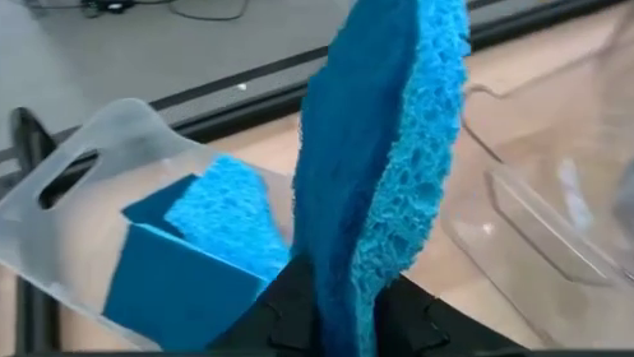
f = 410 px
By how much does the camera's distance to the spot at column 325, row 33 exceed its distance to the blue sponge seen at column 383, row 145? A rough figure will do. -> 71in.
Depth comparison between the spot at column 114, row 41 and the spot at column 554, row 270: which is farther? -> The spot at column 114, row 41.
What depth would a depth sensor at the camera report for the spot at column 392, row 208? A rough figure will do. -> 3in.
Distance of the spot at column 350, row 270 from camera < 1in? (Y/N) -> N.
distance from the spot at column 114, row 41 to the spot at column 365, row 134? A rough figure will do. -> 86in.
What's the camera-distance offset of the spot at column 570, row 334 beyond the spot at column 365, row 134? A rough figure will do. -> 7in.
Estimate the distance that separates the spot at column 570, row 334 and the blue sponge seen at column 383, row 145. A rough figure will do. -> 10in.
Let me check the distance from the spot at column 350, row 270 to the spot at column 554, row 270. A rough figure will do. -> 11in.
